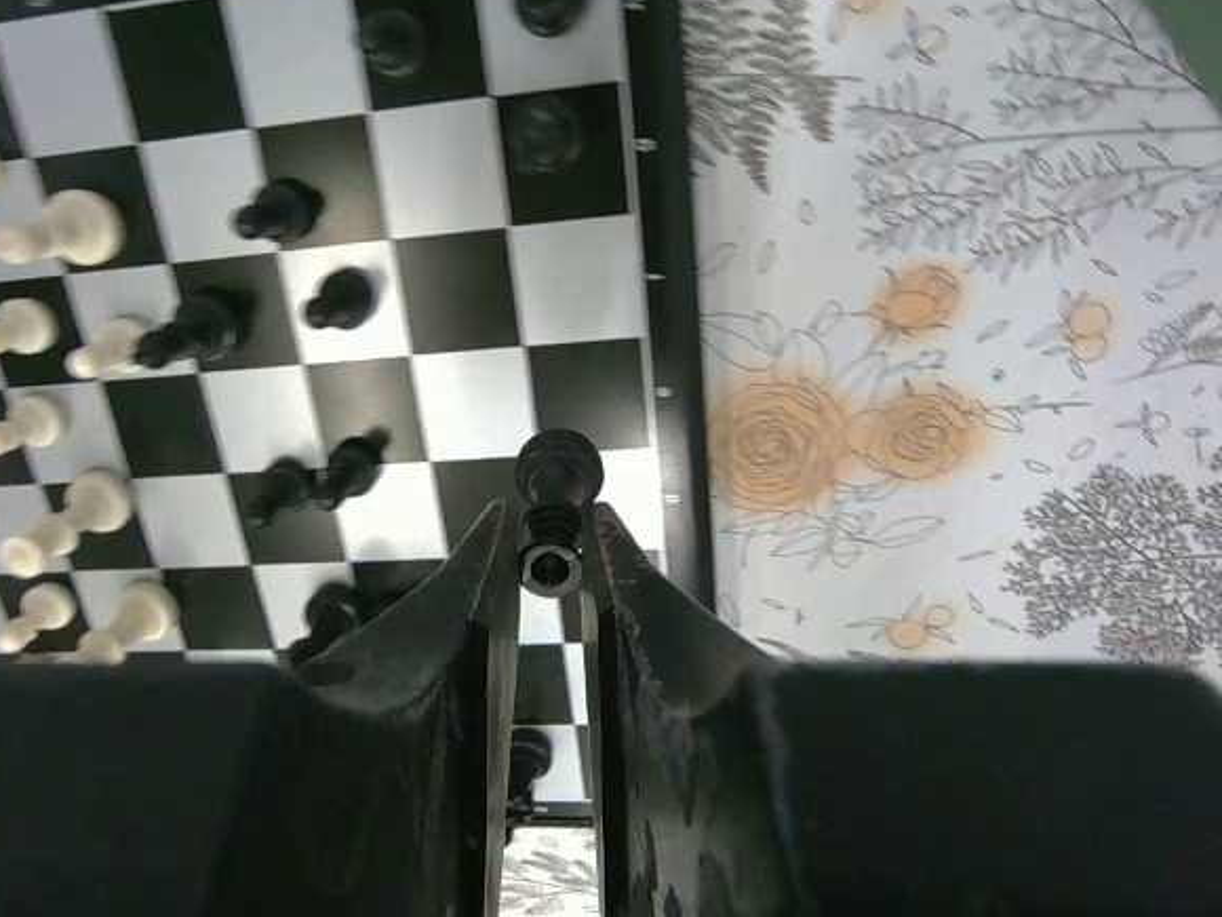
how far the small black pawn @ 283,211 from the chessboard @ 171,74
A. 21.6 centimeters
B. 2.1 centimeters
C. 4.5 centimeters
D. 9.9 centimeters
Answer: C.
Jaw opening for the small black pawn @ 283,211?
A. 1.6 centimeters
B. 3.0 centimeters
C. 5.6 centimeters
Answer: A.
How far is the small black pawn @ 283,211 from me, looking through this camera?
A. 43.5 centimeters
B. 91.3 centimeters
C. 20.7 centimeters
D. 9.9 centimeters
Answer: C.
